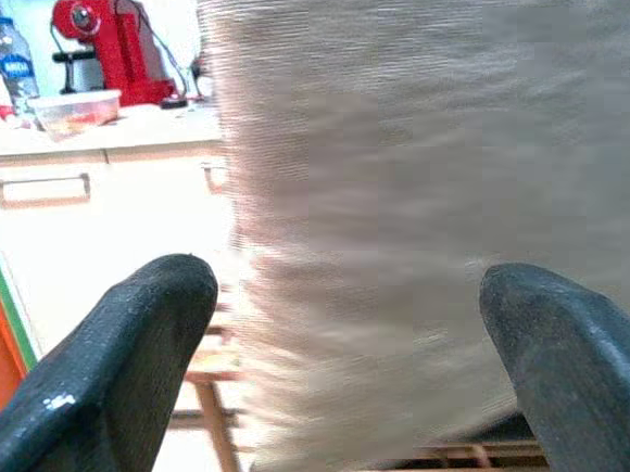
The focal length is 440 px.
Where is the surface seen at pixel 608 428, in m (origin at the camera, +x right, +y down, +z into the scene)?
(0.041, 0.027, 0.062)

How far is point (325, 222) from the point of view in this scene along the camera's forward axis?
7.96 inches

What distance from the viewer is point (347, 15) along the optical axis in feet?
0.541

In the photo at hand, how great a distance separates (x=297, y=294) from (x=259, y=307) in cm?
2.3

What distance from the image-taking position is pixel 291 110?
177mm

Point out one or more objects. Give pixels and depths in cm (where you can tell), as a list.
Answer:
- red coffee machine (114, 45): 96.2 cm
- cloth (418, 212)
- bottle (13, 53): 87.0 cm

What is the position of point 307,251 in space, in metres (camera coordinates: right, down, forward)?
(-0.003, 0.007, 0.208)

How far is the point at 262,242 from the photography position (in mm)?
208

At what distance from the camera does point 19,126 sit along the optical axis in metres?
0.877

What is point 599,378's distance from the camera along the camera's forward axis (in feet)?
0.207

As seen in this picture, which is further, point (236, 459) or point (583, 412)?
point (236, 459)

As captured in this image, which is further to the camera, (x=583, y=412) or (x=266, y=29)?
(x=266, y=29)

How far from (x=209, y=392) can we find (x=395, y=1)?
414 mm

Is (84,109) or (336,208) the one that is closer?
(336,208)

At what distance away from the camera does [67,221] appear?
88.8cm

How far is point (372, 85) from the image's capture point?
17.3 cm

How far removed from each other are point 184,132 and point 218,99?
0.696m

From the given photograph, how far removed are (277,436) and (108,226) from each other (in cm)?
75.0
